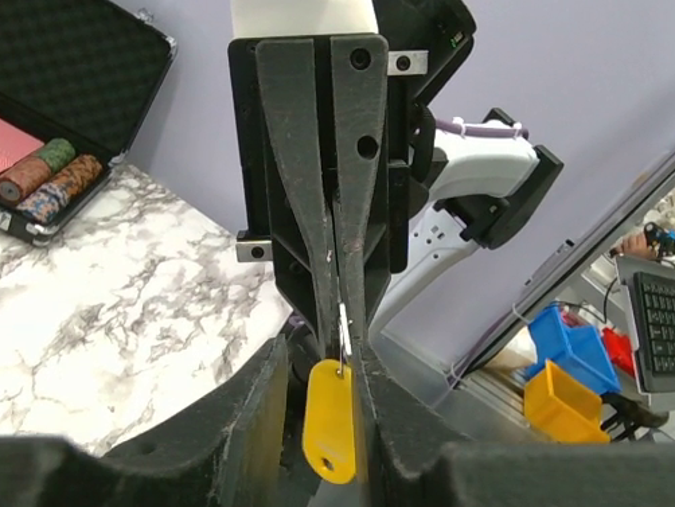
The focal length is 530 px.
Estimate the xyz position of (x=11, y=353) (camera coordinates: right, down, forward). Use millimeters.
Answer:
(-349, 106, 555)

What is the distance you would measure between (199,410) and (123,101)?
837mm

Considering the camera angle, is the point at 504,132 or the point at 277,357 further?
the point at 504,132

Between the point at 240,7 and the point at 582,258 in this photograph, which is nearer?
the point at 240,7

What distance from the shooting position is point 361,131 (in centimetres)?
19.7

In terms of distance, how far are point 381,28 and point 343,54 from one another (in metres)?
0.09

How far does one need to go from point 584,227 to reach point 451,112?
272 millimetres

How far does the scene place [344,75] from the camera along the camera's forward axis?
7.83 inches

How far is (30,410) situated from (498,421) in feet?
2.44

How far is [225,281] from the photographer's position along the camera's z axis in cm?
82.5

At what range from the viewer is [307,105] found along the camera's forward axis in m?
0.20

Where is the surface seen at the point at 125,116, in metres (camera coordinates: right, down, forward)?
(-0.330, -0.213, 0.832)

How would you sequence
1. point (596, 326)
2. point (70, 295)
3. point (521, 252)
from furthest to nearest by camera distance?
point (596, 326) > point (521, 252) > point (70, 295)

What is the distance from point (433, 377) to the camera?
0.93 metres

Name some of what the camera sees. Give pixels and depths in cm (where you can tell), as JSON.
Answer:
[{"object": "flat yellow-headed keys", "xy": [331, 421], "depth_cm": 16.5}, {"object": "thin silver wire keyring", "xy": [344, 324]}]

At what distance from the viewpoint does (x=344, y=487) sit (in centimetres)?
65.3

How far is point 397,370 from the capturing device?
88.7cm

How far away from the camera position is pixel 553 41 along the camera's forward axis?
0.71 metres
